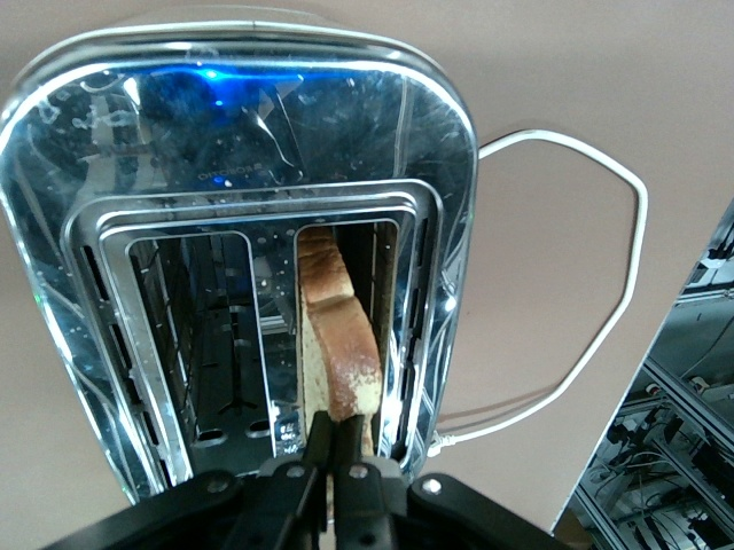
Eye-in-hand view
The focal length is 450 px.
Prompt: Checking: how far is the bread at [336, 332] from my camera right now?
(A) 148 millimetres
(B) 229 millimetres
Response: (A) 148 millimetres

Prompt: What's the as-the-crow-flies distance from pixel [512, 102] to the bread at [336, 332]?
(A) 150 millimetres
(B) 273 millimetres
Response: (B) 273 millimetres

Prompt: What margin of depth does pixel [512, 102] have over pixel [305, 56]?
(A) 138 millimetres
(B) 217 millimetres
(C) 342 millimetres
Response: (B) 217 millimetres

